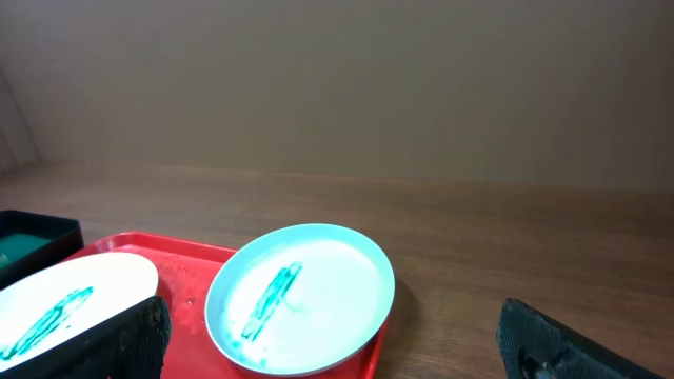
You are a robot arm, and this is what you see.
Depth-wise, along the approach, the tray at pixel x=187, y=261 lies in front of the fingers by 0.281 metres.
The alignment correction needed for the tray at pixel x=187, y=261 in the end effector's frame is 0.187 metres to the left and 0.193 metres down.
